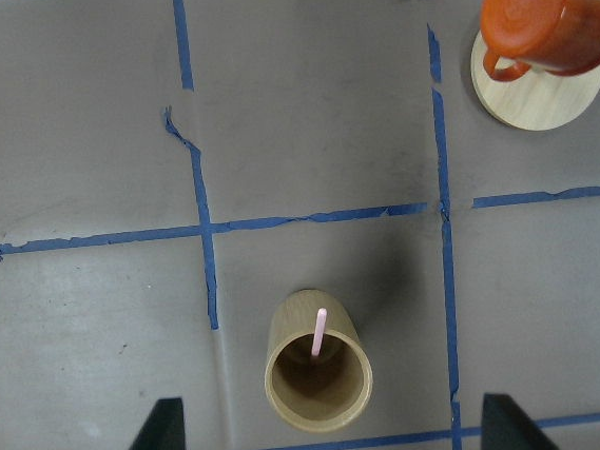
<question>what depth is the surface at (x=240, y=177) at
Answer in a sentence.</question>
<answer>From where the picture was taken, the surface at (x=240, y=177) is about 18.6 in away.</answer>
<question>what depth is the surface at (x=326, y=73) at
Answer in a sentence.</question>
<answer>From where the picture was taken, the surface at (x=326, y=73) is about 18.3 in away.</answer>
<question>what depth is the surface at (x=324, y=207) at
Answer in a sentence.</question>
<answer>From where the picture was taken, the surface at (x=324, y=207) is about 18.8 in away.</answer>
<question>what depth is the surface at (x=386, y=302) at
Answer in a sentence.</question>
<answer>From where the picture was taken, the surface at (x=386, y=302) is about 19.3 in away.</answer>
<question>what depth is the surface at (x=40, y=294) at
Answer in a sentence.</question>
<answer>From where the picture was taken, the surface at (x=40, y=294) is about 18.9 in away.</answer>
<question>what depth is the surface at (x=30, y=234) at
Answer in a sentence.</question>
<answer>From where the picture was taken, the surface at (x=30, y=234) is about 18.6 in away.</answer>
